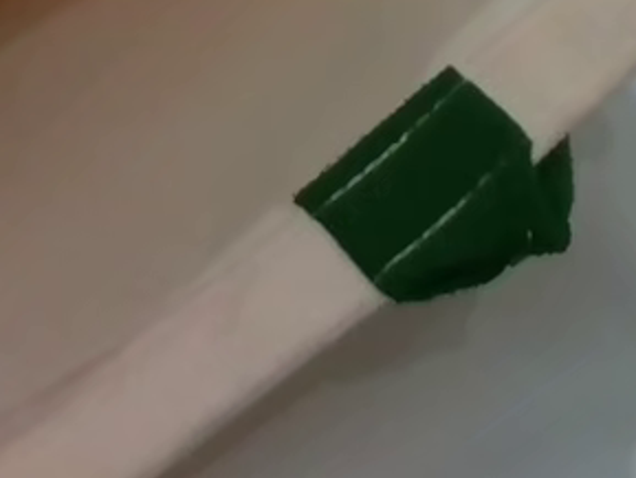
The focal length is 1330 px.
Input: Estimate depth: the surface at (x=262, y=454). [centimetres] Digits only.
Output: 29.2
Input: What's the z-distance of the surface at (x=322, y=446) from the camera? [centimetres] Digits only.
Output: 29.1
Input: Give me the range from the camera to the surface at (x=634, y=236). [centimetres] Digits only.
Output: 32.1
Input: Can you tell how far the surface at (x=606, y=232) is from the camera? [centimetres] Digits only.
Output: 32.4
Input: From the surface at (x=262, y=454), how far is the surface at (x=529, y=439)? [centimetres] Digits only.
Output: 5.7
